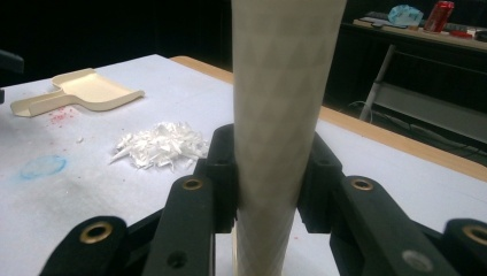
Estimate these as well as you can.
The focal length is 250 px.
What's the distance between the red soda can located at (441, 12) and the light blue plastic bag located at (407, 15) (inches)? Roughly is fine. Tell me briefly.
~5 inches
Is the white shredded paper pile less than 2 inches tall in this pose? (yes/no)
Yes.
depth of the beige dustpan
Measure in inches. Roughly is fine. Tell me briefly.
Roughly 20 inches from the viewpoint.
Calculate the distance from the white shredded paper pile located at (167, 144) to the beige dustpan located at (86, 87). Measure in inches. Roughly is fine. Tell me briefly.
approx 12 inches
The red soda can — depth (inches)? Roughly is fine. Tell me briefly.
Looks like 38 inches.
